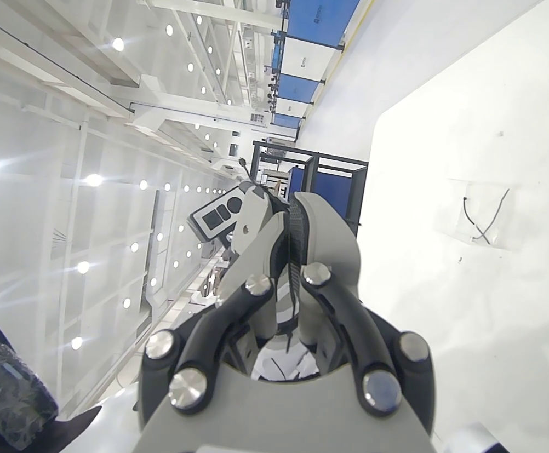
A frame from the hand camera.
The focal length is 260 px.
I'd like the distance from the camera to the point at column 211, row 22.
about 5.5 m
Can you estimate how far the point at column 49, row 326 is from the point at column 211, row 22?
about 6.5 m
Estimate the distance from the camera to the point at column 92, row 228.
about 4.3 m
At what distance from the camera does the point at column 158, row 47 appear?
about 4.7 m
